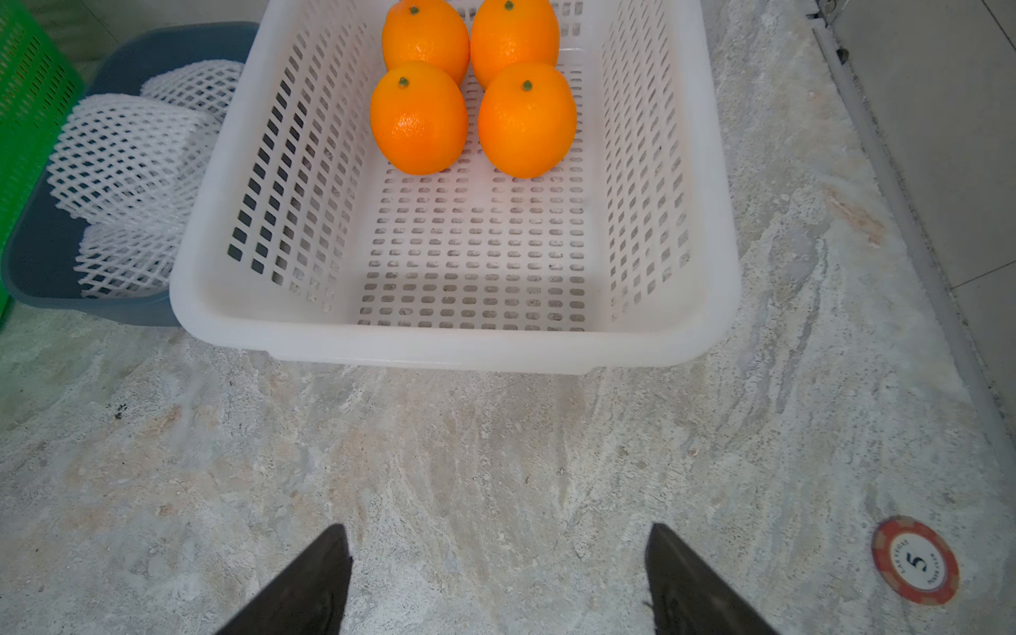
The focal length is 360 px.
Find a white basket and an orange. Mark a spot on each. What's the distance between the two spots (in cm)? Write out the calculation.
White basket: pixel (577, 270), depth ≈ 27.7 cm
Orange: pixel (425, 34), depth ≈ 28.6 cm
Gap in the image plane ≈ 21.4 cm
Depth gap = 28.6 − 27.7 = 0.9 cm
Distance = √(gap in the image plane² + depth gap²) = √(21.4² + 0.9²) = 21.4 cm
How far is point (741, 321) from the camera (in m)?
0.255
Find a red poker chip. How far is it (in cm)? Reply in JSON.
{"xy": [908, 541], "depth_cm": 20.5}
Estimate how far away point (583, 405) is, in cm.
24.6
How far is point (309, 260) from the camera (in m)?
0.246
